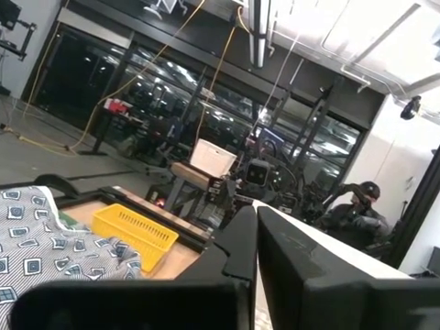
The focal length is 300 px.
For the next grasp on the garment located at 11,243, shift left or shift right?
Left

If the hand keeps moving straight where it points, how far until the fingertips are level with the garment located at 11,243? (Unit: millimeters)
131mm

